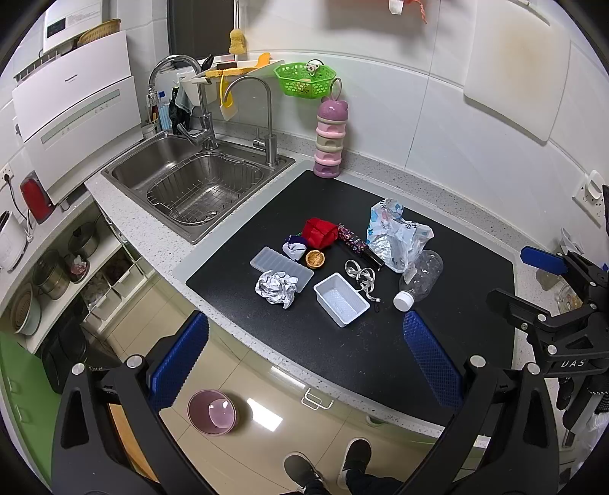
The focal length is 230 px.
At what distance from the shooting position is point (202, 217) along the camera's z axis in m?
0.715

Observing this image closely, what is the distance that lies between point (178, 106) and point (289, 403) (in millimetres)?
1376

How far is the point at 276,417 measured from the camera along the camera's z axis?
34.28 inches

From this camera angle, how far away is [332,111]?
48.4 cm

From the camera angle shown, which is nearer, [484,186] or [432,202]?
[484,186]

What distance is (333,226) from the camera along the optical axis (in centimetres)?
43.9

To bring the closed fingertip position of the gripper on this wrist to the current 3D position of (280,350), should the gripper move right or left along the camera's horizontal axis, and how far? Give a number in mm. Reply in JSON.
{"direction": "left", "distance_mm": 36}

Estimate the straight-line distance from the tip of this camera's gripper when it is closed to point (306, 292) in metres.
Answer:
0.270

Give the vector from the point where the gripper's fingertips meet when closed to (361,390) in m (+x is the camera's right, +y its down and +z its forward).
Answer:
(0.083, 0.174, 0.158)

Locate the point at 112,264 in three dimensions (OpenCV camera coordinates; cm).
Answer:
(-121.8, 11.1, 111.8)

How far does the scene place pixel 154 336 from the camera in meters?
1.071

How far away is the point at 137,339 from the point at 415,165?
5.137 ft

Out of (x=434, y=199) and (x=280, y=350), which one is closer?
(x=280, y=350)

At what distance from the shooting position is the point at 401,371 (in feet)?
1.002

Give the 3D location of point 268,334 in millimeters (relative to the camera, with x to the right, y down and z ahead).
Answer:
(-56, 136, 345)

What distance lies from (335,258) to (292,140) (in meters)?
0.447

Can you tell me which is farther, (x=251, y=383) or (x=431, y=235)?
(x=251, y=383)

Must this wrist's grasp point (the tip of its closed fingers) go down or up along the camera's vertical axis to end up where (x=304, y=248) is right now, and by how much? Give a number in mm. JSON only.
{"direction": "up", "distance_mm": 32}

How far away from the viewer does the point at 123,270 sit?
3.669ft

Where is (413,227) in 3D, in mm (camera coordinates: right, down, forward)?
(211, -37, 416)

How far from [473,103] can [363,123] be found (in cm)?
30.1

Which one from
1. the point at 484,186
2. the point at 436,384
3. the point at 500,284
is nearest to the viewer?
the point at 436,384

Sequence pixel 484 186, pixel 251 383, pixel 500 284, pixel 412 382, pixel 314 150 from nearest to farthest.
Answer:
pixel 412 382, pixel 500 284, pixel 484 186, pixel 314 150, pixel 251 383

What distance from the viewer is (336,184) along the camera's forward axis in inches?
24.00

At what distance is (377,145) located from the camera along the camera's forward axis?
57.2 centimetres

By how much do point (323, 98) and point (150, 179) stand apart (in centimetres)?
85.4

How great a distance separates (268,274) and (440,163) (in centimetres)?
50.0
